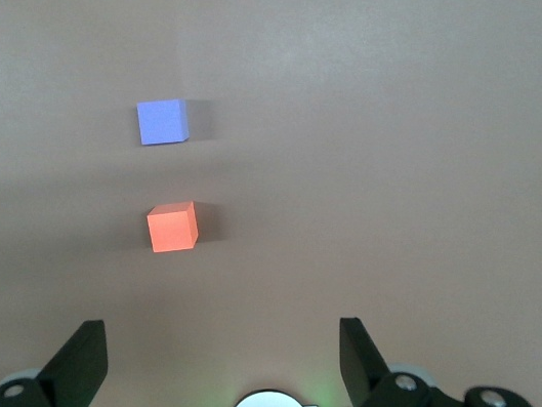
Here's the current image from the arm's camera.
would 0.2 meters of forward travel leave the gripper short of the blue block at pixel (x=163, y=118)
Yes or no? Yes
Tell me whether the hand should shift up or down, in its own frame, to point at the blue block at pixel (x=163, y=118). For pointing at the blue block at pixel (x=163, y=118), the required vertical shift in the gripper's own frame is up.
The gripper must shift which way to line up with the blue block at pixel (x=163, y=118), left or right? Relative to the end effector, the blue block at pixel (x=163, y=118) falls on the left.
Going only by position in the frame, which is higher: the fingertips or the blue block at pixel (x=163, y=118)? The blue block at pixel (x=163, y=118) is higher in the frame.
